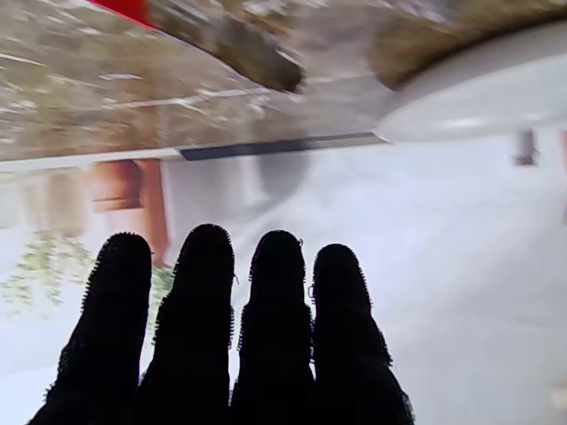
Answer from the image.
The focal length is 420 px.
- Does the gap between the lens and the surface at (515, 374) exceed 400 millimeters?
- yes
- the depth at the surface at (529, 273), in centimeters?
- 72.1 centimeters
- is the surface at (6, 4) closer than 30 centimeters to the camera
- yes
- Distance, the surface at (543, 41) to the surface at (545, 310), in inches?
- 23.1 inches
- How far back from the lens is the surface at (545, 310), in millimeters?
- 716 millimeters
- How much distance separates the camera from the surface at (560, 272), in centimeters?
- 73.2 centimeters
